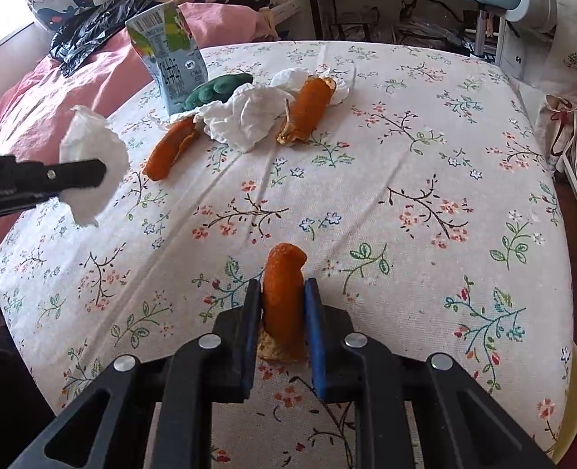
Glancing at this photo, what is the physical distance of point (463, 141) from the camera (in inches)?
6.72

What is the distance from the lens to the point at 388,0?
1.019m

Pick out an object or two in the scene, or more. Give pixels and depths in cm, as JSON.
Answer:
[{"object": "orange peel", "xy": [284, 296], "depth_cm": 11.3}]

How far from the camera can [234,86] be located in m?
0.207

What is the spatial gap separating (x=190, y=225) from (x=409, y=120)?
0.182 metres

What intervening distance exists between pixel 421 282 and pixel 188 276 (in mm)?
121

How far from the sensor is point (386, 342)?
10.9cm

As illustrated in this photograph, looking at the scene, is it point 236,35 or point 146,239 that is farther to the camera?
point 236,35

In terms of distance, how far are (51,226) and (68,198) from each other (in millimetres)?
110

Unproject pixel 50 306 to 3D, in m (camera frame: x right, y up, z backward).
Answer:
(-0.176, -0.056, -0.146)

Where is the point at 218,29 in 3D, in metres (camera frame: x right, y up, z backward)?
(-0.146, 0.428, -0.458)

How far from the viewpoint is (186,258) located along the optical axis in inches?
6.10

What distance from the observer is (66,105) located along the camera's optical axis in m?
0.297

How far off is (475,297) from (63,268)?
0.889 ft

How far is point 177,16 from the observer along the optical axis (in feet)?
0.594

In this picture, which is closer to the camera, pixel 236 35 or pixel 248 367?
pixel 248 367

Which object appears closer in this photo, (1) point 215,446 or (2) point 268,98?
(1) point 215,446

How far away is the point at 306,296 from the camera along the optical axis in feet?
0.368
